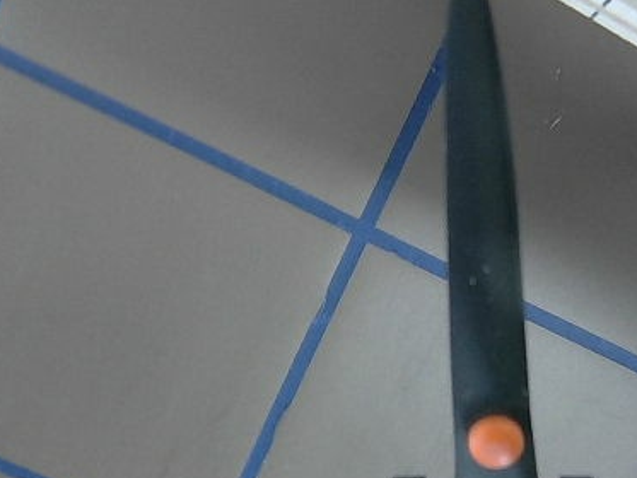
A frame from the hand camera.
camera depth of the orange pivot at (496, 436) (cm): 14.0
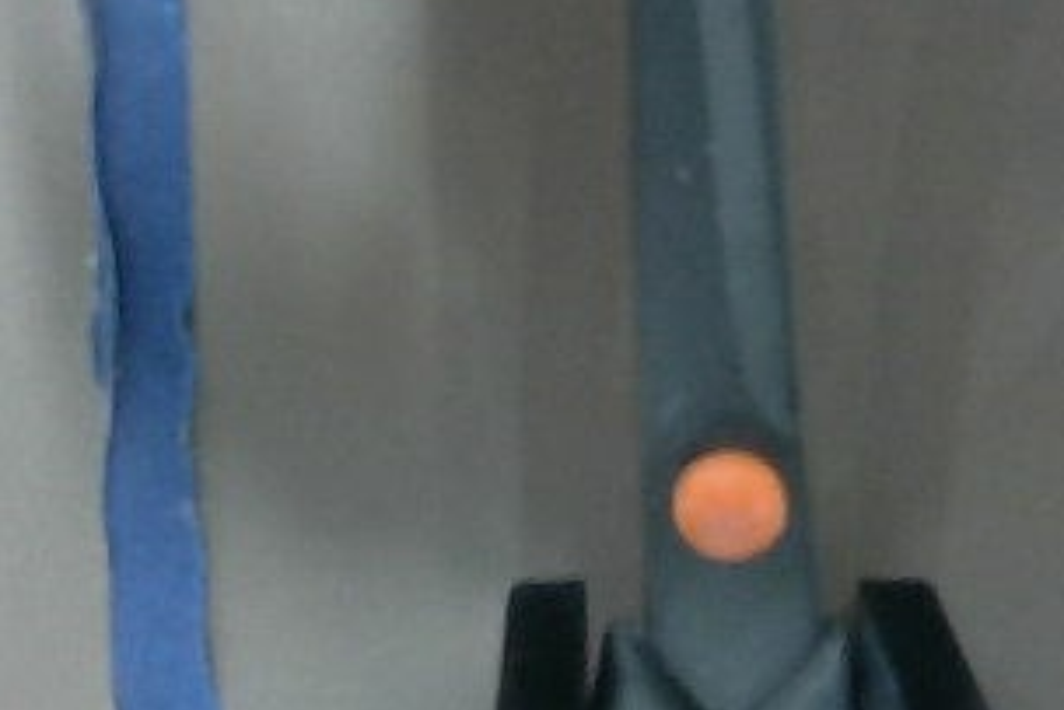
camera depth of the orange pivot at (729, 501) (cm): 14.4
